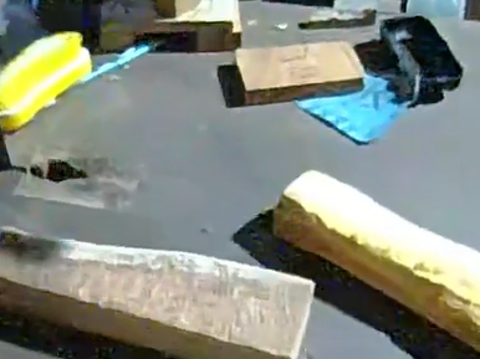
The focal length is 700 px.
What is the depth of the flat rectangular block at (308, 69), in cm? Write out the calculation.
Edges: (240, 77), (362, 67)
Real span ≈ 12.3 cm
Span in pixels = √((362 − 240)² + (77 − 67)²) = 122 px
Depth = focal length × real span ÷ span in pixels = 700 × 12.3 ÷ 122 = 70.6 cm
